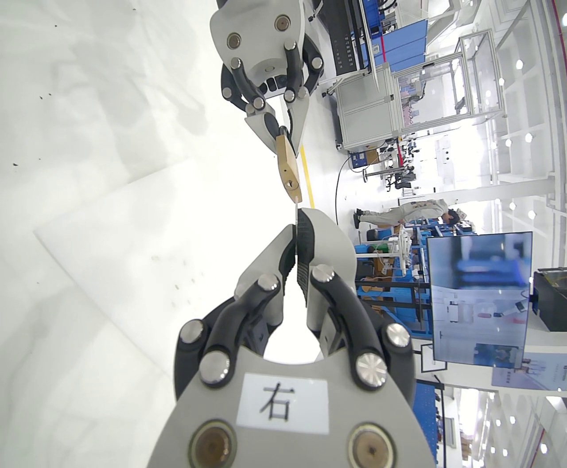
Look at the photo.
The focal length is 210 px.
The estimated distance from the surface at 502,188 to the surface at 338,187 is 411 centimetres.
The distance from the camera to the surface at 418,28 is 483 centimetres.
Between the surface at 338,187 and the surface at 83,403, the object deeper in the scene is the surface at 338,187.
